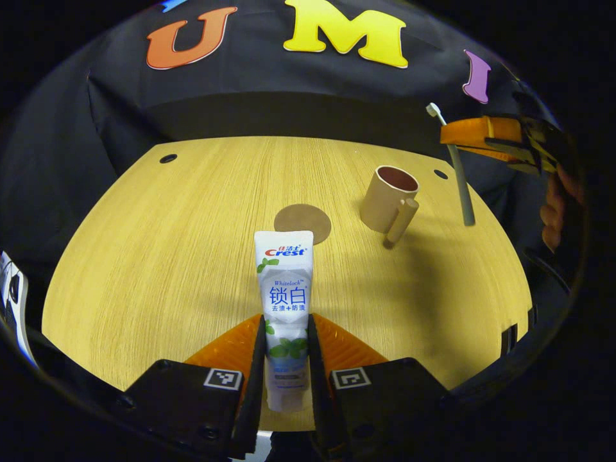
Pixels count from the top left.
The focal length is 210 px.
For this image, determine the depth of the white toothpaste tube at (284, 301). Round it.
12 cm, roughly.
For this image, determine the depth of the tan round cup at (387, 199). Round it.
27 cm, roughly.
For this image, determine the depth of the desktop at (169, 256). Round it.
23 cm, roughly.
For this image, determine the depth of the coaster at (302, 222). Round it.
30 cm, roughly.
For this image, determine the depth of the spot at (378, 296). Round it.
24 cm, roughly.
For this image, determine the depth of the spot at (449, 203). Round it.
41 cm, roughly.
